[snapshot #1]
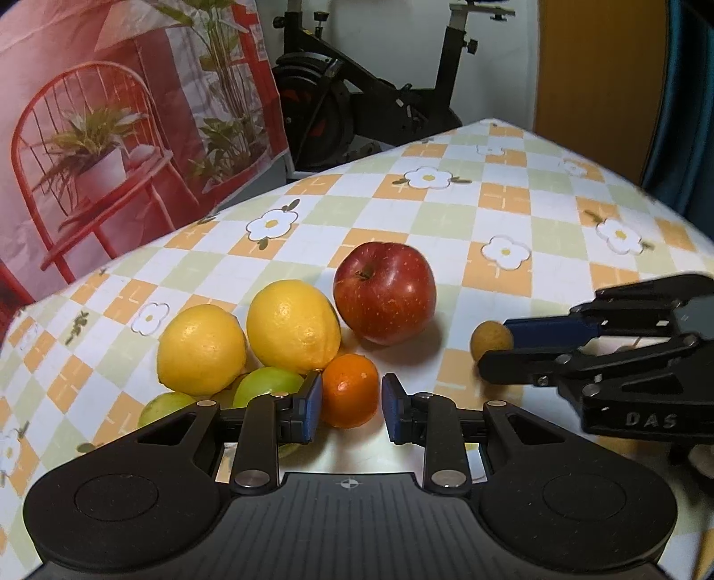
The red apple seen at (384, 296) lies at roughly 18 cm from the camera.
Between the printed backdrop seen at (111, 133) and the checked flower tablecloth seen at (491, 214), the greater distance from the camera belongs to the printed backdrop.
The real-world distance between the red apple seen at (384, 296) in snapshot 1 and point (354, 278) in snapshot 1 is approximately 2 cm.
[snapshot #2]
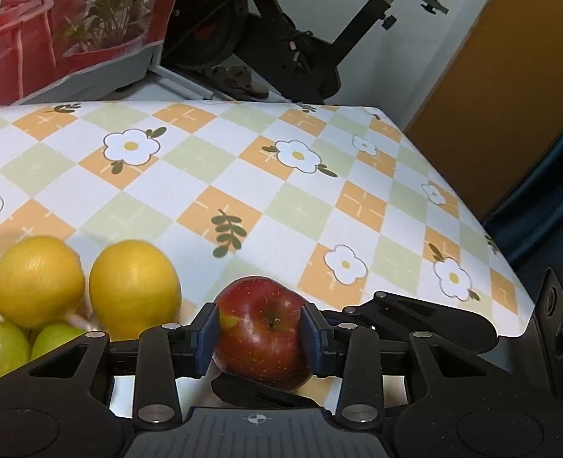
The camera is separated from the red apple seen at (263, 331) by 15 cm.
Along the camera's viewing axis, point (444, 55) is 109 cm out.
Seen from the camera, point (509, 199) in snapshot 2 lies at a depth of 75 cm.
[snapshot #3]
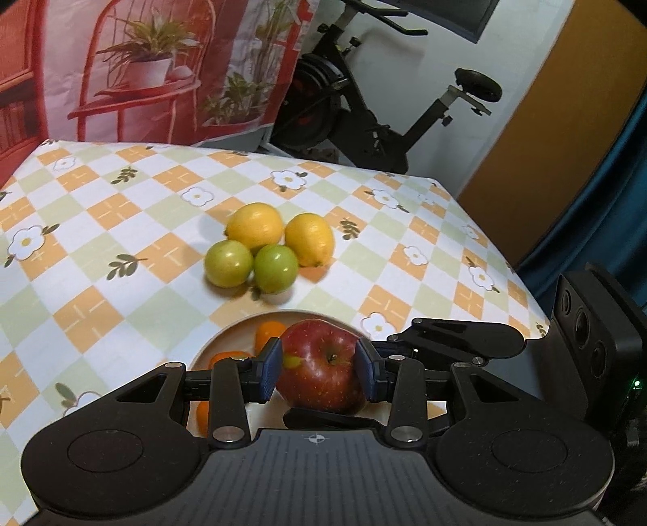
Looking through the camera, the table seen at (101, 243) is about 27 cm away.
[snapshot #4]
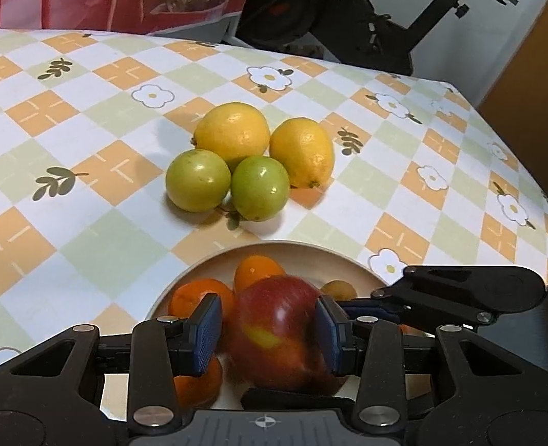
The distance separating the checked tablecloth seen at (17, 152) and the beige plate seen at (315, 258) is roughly 26 cm.
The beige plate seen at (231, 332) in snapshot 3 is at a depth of 24 cm.
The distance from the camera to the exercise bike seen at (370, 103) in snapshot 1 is 104 cm.
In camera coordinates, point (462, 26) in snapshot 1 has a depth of 70 cm.
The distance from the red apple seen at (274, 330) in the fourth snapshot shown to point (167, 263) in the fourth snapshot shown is 13 cm.
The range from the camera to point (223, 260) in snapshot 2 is 26 cm.
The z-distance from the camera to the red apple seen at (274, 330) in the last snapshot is 15 cm.
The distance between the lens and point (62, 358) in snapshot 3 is 18 cm.
